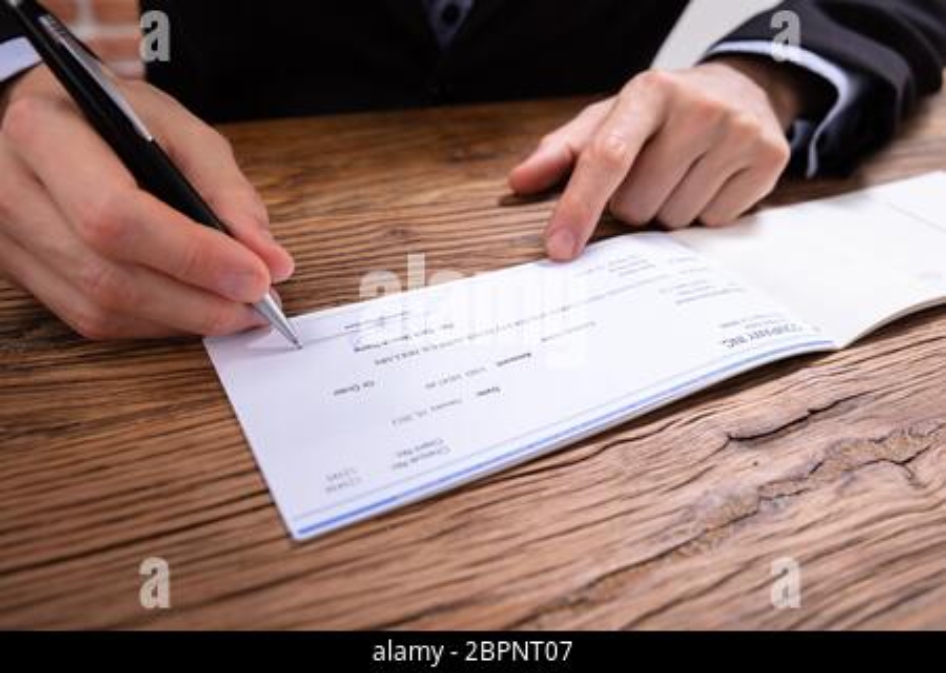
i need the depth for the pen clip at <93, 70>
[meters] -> The pen clip at <93, 70> is at a depth of 0.266 meters.
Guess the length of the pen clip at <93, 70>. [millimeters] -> The real-world length of the pen clip at <93, 70> comes to approximately 42 millimeters.
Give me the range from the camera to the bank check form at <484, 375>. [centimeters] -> The bank check form at <484, 375> lies at roughly 27.0 centimeters from the camera.
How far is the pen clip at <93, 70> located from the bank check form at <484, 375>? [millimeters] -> The real-world distance between the pen clip at <93, 70> and the bank check form at <484, 375> is approximately 128 millimeters.
